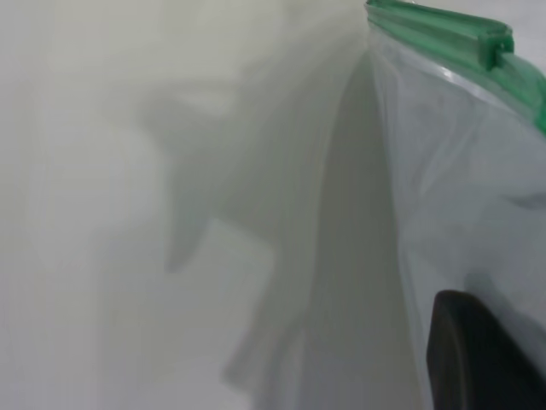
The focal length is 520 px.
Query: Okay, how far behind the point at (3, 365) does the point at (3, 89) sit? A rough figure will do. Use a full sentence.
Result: The offset in depth of the point at (3, 89) relative to the point at (3, 365) is 5 cm.
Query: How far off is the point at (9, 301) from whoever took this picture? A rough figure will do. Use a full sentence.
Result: The depth at the point at (9, 301) is 23 cm.
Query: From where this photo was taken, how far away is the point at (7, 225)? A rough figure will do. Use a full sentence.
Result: Measured from the camera, the point at (7, 225) is 25 cm away.
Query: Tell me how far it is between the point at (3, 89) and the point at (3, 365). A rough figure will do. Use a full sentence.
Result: From the point at (3, 89) to the point at (3, 365) it is 14 cm.
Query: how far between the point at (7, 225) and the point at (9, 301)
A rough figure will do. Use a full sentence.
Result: Going straight from the point at (7, 225) to the point at (9, 301) covers 4 cm.
